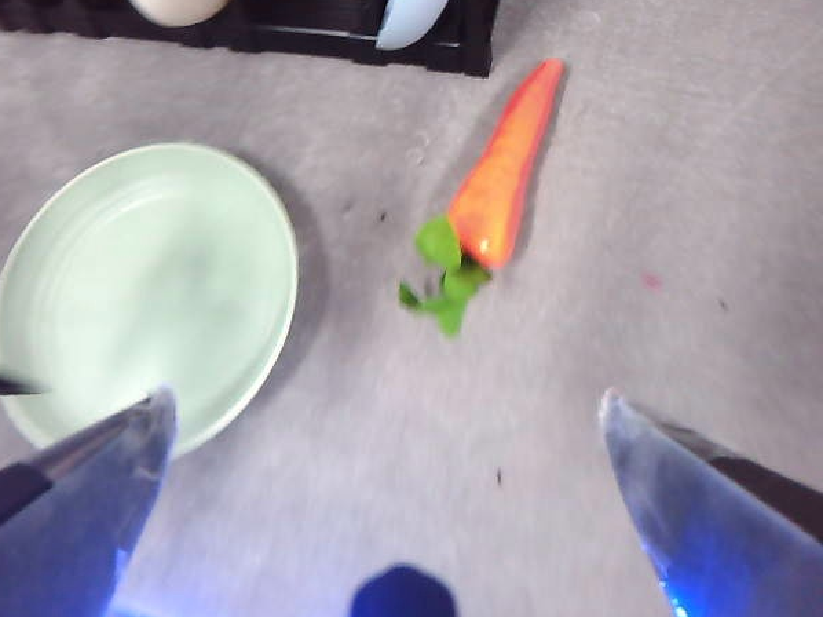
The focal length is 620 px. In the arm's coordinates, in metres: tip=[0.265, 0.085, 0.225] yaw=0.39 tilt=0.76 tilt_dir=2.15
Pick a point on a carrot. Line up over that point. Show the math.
Carrot: at (505, 171)
Going straight down, the gripper lands at: (458, 481)
Offset right in the image ~ 0.034 m
Offset up in the image ~ 0.163 m
Image right, in the arm's axes = (cos(yaw), sin(yaw)) = (cos(0.39), sin(0.39)) = (0.925, 0.380)
Image up, in the arm's axes = (-sin(yaw), cos(yaw)) = (-0.380, 0.925)
Move = offset right * image right + offset up * image up = 0.034 * (0.925, 0.380) + 0.163 * (-0.380, 0.925) = (-0.030, 0.164) m
New position = tip + move = (0.265, 0.085) + (-0.030, 0.164) = (0.235, 0.249) m
Length of the move = sqrt((-0.030)**2 + 0.164**2) = 0.167 m
Lined up to begin with (within 0.02 m)? 0.167 >= 0.02, so no
